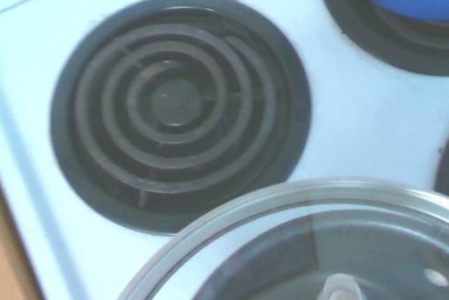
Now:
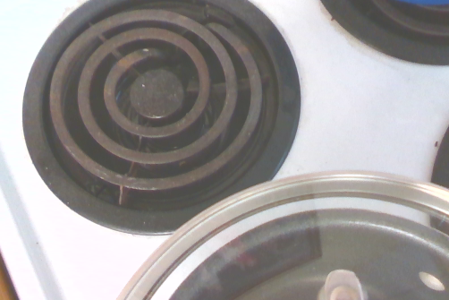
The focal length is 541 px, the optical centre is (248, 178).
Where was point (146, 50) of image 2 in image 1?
[166, 62]
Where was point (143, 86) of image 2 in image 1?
[163, 95]
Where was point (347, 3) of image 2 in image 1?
[355, 17]
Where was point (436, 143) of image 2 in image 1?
[440, 149]
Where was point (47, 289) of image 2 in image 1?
[73, 287]
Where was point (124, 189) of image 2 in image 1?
[145, 192]
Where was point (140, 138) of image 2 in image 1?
[160, 144]
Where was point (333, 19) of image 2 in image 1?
[343, 32]
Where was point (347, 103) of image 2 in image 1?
[356, 112]
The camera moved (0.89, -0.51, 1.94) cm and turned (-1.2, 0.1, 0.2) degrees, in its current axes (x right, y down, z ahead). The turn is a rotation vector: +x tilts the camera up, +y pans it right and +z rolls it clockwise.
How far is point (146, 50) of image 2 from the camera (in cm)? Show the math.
In image 1: (166, 62)
Lens distortion: small
With the camera's turn undone = (166, 62) rotated by (1.2, -0.1, -0.2) degrees = (164, 50)
Disparity in x = 164 − 146 = 18 px
Pixels from centre = 164 − 248 = -84 px
Depth = (focal length × move right − pixels from centre × move ahead) ÷ disparity = (541 × 0.89 − (-84) × 1.94) ÷ 18 = (481.49 − (-162.96)) ÷ 18 = 644.45 ÷ 18 = 35.8 cm
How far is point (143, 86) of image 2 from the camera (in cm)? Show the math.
In image 1: (163, 95)
Lens distortion: small
With the camera's turn undone = (163, 95) rotated by (1.2, -0.1, -0.2) degrees = (161, 84)
Disparity in x = 161 − 143 = 18 px
Pixels from centre = 161 − 248 = -87 px
Depth = (focal length × move right − pixels from centre × move ahead) ÷ disparity = (541 × 0.89 − (-87) × 1.94) ÷ 18 = (481.49 − (-168.78)) ÷ 18 = 650.27 ÷ 18 = 36.1 cm
